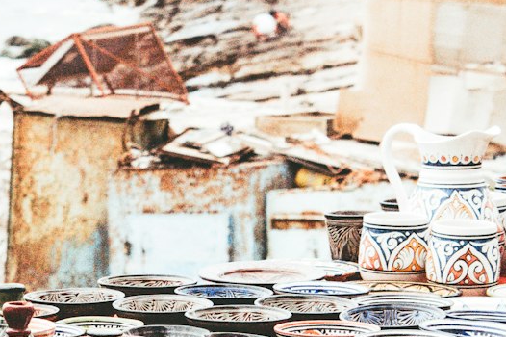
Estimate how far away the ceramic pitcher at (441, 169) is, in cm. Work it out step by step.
Opposite edges: (385, 134), (498, 133)
Real size ≈ 29.0 cm
Size in pixels = sqrt((498 - 385)^2 + (134 - 133)^2) = 113 px
Focal length ≈ 1490 px
Depth = focal length * real size / size in pixels = 1490 * 29.0 / 113 = 382.4 cm
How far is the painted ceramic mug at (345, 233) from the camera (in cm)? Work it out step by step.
Opposite edges: (345, 210), (345, 261)
Real size ≈ 14.1 cm
Size in pixels = 261 - 210 = 51 px
Depth = focal length * real size / size in pixels = 1490 * 14.1 / 51 = 411.9 cm
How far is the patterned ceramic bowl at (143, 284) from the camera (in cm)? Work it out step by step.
Opposite edges: (98, 286), (187, 282)
Real size ≈ 21.7 cm
Size in pixels = sqrt((187 - 98)^2 + (286 - 282)^2) = 89 px
Depth = focal length * real size / size in pixels = 1490 * 21.7 / 89 = 363.3 cm
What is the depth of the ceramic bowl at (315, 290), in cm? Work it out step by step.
Opposite edges: (274, 288), (369, 290)
Real size ≈ 23.2 cm
Size in pixels = sqrt((369 - 274)^2 + (290 - 288)^2) = 95 px
Depth = focal length * real size / size in pixels = 1490 * 23.2 / 95 = 363.9 cm
